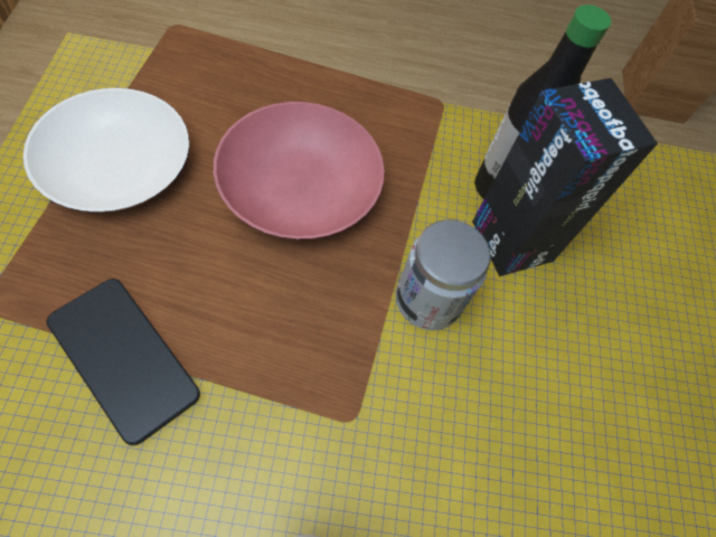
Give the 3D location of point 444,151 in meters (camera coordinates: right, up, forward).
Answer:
(0.105, 0.141, 0.663)

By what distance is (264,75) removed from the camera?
687 millimetres

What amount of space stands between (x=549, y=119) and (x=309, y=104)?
0.927 feet

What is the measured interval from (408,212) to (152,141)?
29.6cm

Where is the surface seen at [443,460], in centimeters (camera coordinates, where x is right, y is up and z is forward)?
(7.7, -17.3, 49.7)

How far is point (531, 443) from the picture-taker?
51.2 cm

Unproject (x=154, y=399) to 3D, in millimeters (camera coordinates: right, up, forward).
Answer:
(-178, -115, 486)

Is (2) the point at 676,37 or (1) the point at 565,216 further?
(2) the point at 676,37

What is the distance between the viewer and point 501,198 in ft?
1.787

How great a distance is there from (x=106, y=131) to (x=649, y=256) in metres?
0.627

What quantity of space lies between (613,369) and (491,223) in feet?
0.631

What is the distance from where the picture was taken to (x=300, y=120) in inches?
24.74

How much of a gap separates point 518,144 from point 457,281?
140 mm

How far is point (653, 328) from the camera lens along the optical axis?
581 millimetres

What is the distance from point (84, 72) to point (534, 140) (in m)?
0.530

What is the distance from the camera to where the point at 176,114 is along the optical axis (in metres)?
0.602

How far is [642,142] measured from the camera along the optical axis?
428mm

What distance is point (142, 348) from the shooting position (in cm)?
50.5

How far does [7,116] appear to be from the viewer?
4.455 ft
